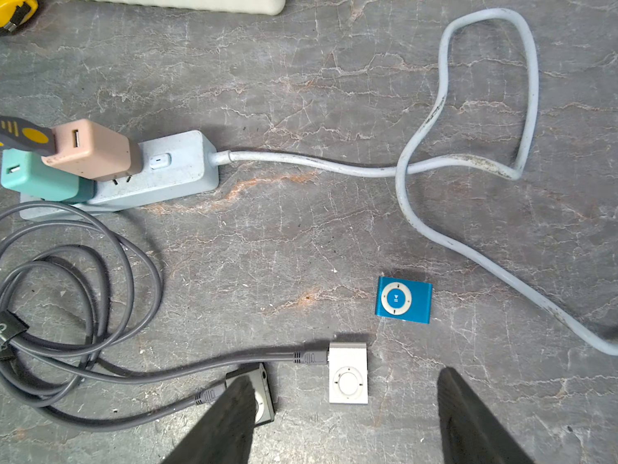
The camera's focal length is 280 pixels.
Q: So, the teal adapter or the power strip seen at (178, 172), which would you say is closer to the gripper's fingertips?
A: The power strip.
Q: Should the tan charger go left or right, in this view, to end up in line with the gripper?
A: Right.
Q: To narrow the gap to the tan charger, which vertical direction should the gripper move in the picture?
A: Up.
